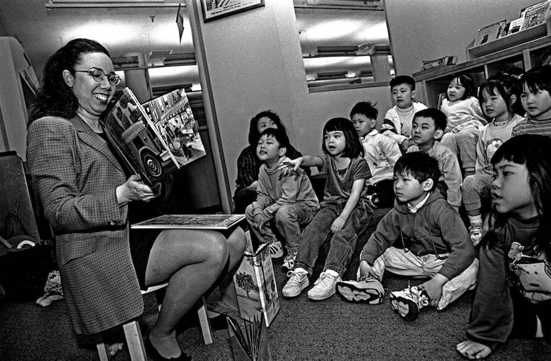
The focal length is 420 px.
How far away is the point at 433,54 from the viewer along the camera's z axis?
11.2ft

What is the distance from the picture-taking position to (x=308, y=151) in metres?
3.05

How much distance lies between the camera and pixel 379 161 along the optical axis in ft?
8.17

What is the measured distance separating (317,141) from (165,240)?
2026 mm

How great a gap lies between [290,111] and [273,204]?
1.04 meters

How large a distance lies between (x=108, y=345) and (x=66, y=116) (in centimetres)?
78

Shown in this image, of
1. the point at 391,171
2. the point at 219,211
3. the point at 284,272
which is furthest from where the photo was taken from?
the point at 219,211

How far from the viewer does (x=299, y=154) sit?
8.14 ft

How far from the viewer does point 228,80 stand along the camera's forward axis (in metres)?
3.06

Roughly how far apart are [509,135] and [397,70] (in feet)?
6.20

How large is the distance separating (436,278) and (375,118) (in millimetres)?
1531

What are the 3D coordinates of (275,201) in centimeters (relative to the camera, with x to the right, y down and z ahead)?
(0, 11, 221)

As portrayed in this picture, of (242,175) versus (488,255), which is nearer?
(488,255)

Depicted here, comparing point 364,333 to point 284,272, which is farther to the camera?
point 284,272

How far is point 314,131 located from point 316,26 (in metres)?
3.48

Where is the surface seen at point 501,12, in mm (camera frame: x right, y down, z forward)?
(1566, -1158, 2921)

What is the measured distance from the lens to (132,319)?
3.68 feet

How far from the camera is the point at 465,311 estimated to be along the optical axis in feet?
4.41

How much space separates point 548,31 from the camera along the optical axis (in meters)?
2.24

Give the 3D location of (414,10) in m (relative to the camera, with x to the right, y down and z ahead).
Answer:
(1.15, -1.40, 3.49)

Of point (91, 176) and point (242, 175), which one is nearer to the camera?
point (91, 176)

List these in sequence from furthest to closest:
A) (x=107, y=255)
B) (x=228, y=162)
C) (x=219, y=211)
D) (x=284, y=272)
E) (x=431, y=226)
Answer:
(x=219, y=211) > (x=228, y=162) > (x=284, y=272) > (x=431, y=226) > (x=107, y=255)

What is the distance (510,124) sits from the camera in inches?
79.3
